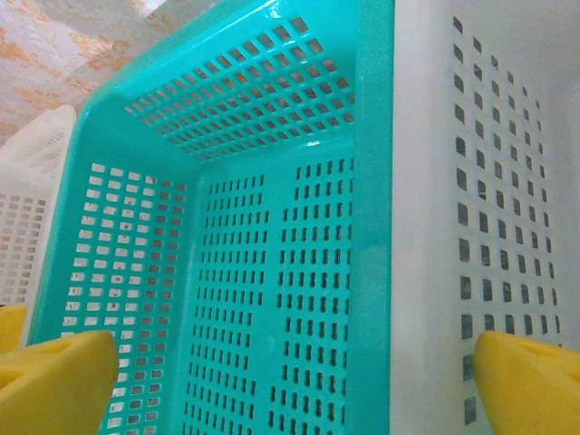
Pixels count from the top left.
<question>If the white basket at x=33, y=154 were pushed directly toward the centre of the photo, which way would it move in the image, right or left?</question>
<answer>right</answer>
<question>For the quickest grab of the white basket at x=33, y=154, should the gripper parked at the right or left edge of the picture be used?</question>
<answer>left</answer>
